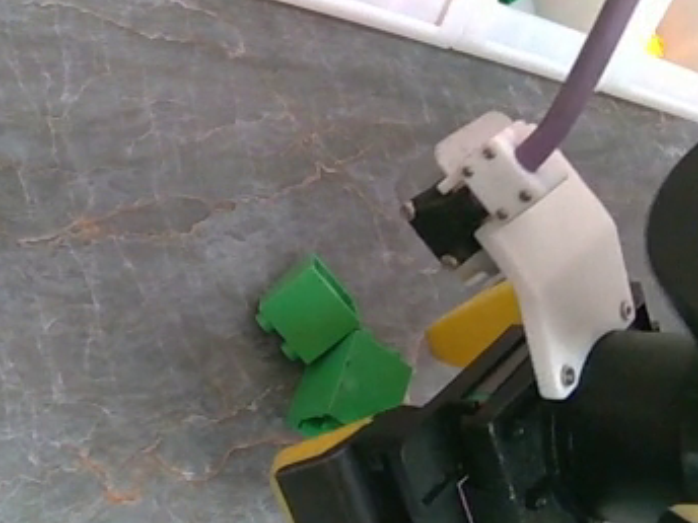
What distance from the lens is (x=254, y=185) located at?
0.357 m

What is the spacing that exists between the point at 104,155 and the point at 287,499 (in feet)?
0.514

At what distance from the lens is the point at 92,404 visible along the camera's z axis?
283 millimetres

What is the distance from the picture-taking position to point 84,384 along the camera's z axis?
0.927 ft

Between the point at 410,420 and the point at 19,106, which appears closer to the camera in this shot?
the point at 410,420

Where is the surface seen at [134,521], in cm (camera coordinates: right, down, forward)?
(-7.7, 9.4, 28.0)

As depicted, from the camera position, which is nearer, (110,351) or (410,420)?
(410,420)

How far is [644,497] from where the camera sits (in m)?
0.222

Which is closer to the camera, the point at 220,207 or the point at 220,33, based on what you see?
the point at 220,207

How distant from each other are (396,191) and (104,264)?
16.4 centimetres

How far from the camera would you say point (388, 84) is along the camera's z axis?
0.431 metres

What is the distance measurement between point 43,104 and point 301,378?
0.155 m

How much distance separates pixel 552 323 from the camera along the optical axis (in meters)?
0.220

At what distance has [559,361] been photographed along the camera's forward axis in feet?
0.732

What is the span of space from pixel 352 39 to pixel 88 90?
0.158 m

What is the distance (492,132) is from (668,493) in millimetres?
106

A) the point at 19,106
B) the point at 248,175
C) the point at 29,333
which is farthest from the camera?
the point at 248,175

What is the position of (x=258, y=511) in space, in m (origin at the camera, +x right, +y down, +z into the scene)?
(-0.036, 0.098, 0.311)

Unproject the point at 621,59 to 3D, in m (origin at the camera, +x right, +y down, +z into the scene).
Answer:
(0.158, -0.118, 0.488)

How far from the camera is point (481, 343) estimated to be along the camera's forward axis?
334 millimetres

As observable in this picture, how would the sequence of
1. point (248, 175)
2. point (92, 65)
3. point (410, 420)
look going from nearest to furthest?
point (410, 420) → point (92, 65) → point (248, 175)

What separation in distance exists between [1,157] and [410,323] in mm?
202

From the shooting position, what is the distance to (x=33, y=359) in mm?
274
